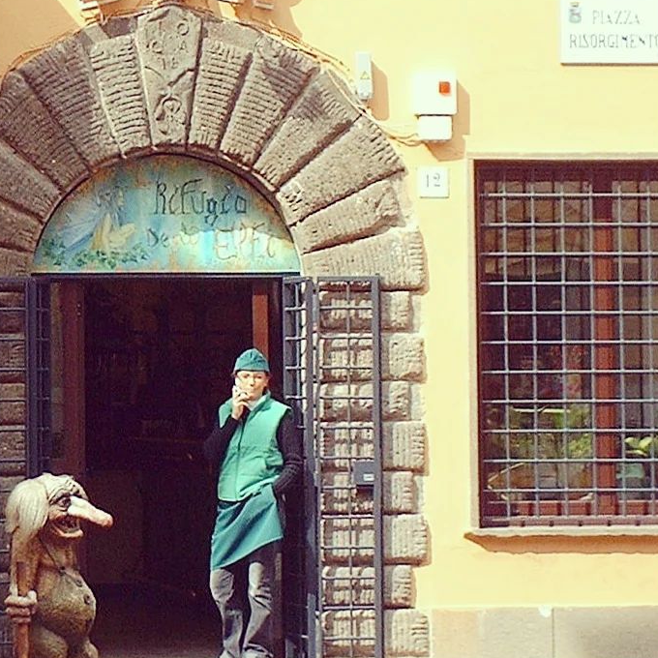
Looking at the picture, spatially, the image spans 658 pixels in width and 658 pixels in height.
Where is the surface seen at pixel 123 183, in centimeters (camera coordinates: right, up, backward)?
(-116, 82, -1171)

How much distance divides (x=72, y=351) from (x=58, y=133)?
147cm

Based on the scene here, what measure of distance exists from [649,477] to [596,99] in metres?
2.18

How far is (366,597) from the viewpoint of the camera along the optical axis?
1157cm

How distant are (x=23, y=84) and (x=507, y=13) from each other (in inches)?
108

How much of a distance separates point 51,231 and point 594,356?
125 inches

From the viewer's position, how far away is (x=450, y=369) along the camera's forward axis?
1169cm

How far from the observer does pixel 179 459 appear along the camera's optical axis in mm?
15503

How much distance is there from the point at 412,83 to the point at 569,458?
2.31m

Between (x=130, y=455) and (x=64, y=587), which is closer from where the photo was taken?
(x=64, y=587)

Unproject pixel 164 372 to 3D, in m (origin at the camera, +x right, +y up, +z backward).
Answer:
(-1.27, -0.33, -15.95)

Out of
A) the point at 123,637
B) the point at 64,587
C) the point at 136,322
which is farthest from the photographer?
the point at 136,322

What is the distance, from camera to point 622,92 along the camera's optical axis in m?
11.8

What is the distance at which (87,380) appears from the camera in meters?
16.0

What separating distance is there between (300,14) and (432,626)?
11.5ft

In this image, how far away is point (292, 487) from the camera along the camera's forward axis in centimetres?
1165

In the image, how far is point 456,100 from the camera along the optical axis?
460 inches

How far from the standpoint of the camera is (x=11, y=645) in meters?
11.3

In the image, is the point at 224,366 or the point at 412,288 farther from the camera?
the point at 224,366

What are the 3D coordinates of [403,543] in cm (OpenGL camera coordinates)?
(42, -120, -1161)

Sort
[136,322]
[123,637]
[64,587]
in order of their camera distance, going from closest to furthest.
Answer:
[64,587]
[123,637]
[136,322]

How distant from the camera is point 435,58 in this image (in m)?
11.7

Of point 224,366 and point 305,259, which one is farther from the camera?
point 224,366
